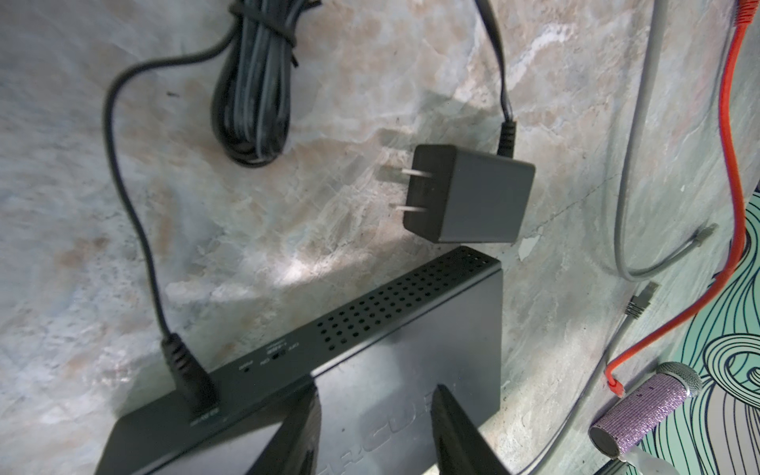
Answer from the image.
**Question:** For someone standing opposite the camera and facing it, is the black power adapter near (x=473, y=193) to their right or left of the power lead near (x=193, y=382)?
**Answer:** left

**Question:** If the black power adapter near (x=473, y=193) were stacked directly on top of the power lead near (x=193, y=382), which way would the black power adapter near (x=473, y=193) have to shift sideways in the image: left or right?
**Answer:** left

